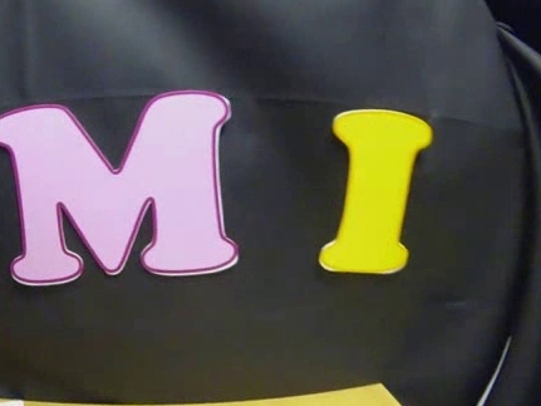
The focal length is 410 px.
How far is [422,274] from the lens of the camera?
2.405ft

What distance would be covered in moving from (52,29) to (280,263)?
54.6cm

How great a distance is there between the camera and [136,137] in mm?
557

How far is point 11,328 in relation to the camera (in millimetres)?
555

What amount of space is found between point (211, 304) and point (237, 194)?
206 mm

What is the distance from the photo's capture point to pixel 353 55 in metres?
0.63

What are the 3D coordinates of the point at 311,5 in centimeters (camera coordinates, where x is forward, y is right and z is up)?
(60.4, 10.6, 35.9)

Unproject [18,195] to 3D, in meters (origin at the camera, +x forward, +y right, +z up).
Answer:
(0.516, -0.368, 0.020)

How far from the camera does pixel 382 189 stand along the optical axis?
671mm

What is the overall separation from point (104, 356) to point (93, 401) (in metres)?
0.15

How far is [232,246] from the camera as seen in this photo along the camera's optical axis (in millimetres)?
627

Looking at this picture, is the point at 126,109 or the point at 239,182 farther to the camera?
the point at 239,182

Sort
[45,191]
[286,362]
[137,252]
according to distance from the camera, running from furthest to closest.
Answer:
[286,362], [137,252], [45,191]

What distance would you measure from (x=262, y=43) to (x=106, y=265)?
463 millimetres

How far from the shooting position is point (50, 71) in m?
0.51

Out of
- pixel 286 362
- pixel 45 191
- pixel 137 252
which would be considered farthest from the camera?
pixel 286 362

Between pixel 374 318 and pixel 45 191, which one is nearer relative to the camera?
pixel 45 191

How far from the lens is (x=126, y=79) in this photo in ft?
1.79

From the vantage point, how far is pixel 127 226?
1.857ft

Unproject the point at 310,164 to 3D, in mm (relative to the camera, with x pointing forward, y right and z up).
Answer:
(641, 66, 68)

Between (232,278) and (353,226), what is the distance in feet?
0.73

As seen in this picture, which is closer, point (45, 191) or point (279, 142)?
point (45, 191)

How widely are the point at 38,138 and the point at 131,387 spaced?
0.53 metres
